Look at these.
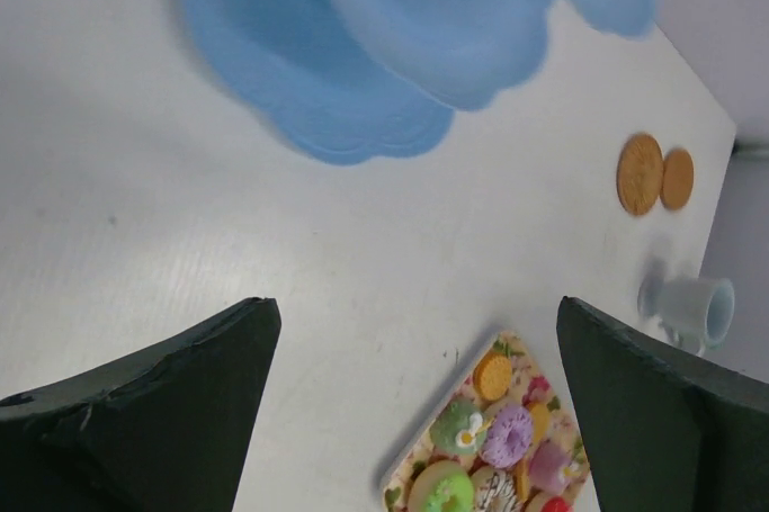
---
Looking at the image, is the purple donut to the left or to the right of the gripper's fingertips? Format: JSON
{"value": "right"}
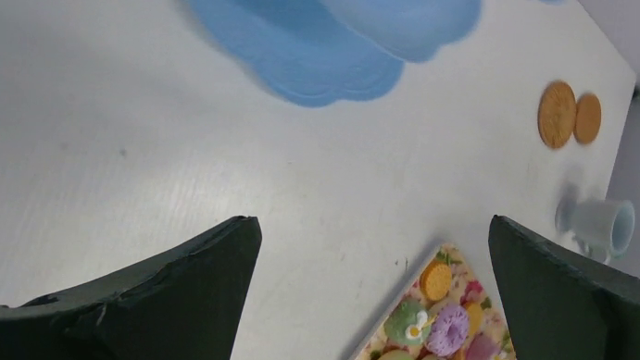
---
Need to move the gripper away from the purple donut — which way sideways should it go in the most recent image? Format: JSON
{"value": "left"}
